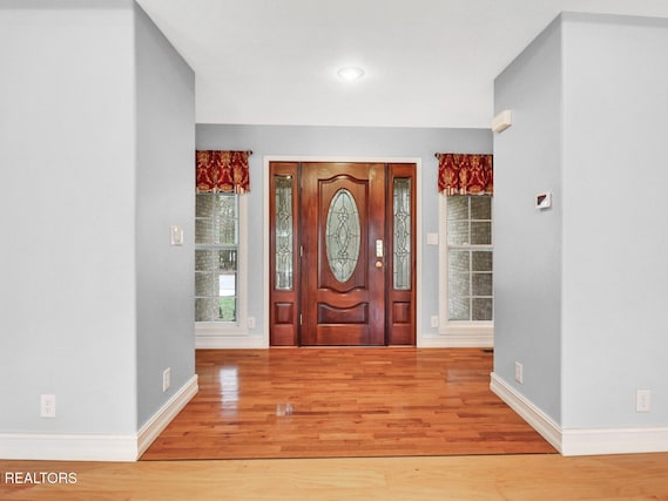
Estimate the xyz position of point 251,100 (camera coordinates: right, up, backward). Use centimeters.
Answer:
(-73, 135, -364)

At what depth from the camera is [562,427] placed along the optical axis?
2.19 metres

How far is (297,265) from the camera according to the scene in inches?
177

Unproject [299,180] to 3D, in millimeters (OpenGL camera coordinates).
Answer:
(-375, 784, -4494)

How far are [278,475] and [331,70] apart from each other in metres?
2.67

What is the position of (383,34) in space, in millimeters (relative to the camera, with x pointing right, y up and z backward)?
(306, 1336, -2482)

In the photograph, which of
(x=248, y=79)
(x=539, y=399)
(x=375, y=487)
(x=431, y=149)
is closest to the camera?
(x=375, y=487)

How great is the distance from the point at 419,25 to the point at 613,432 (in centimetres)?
258

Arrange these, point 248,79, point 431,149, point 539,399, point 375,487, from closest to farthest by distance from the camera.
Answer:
1. point 375,487
2. point 539,399
3. point 248,79
4. point 431,149

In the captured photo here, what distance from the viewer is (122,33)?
2.16m

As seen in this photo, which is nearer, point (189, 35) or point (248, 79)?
point (189, 35)

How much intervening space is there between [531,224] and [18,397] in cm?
309

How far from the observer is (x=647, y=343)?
2198 millimetres

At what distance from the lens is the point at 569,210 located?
85.7 inches

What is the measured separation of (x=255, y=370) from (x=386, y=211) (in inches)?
85.2

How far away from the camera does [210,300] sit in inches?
180

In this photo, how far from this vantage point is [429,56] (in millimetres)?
2760

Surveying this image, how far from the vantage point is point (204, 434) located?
246 cm

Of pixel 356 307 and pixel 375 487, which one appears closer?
pixel 375 487

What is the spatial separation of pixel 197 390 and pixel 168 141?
189cm

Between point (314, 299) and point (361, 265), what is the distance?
2.13 feet

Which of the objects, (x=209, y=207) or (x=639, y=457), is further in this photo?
(x=209, y=207)

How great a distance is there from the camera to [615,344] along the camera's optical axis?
2.20 m
